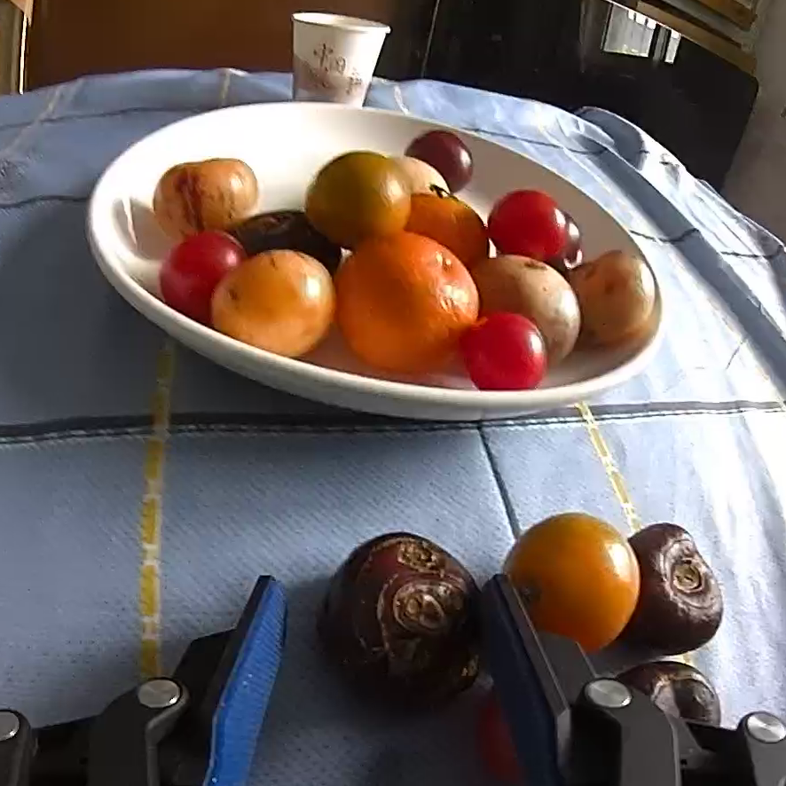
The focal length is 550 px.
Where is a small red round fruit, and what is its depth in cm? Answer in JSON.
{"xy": [505, 350], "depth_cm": 16.0}
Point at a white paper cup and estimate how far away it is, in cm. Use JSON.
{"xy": [333, 50], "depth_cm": 30.8}
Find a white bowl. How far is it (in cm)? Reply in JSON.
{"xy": [283, 142], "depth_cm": 27.5}
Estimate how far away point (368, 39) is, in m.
0.31
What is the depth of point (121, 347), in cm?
18.2
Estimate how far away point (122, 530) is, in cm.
14.1
